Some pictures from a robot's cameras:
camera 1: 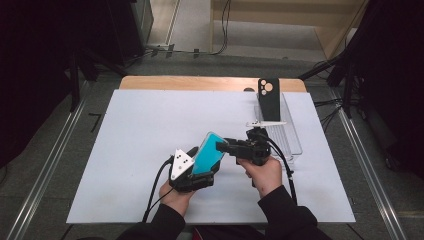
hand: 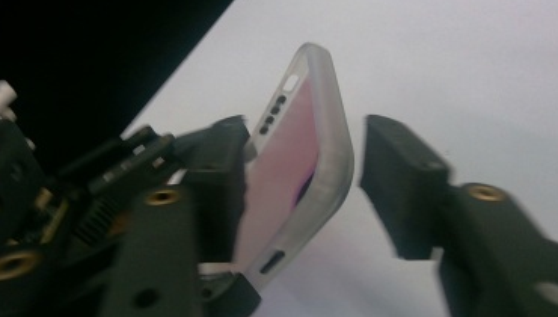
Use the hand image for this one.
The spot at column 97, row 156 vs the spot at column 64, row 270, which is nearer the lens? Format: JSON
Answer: {"estimate": "spot at column 64, row 270"}
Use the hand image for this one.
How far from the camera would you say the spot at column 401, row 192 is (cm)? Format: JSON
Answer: {"estimate_cm": 7.9}
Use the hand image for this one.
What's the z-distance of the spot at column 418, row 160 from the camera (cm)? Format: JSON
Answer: {"estimate_cm": 7.7}
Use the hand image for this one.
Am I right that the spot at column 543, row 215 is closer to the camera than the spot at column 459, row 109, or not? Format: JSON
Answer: {"estimate": true}
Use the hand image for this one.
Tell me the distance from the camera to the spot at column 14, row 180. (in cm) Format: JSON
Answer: {"estimate_cm": 14.7}
